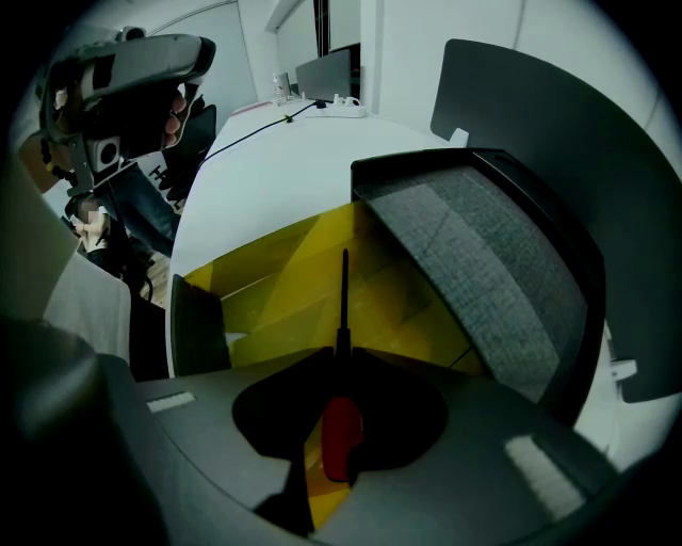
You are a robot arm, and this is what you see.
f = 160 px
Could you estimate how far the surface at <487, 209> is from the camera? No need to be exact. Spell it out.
Ten centimetres
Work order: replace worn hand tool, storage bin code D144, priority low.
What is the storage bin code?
The storage bin code is D144.
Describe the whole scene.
A wide-angle view shows a dark gripper holding a thin-shafted tool above a yellow container with dark sides. Beside the container is a grey textured panel with a black frame, and a white table stretches behind with a cable and a monitor at the far end. At the left are another dark device and part of a person.
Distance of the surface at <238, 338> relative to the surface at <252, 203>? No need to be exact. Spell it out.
Eighteen centimetres
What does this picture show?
A gripper holds a tool with a thin dark shaft over a yellow container on a white table.
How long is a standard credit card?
About 8.6 cm
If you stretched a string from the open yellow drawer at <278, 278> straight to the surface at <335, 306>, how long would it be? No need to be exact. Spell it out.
Six centimetres
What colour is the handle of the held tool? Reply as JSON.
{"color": "red"}
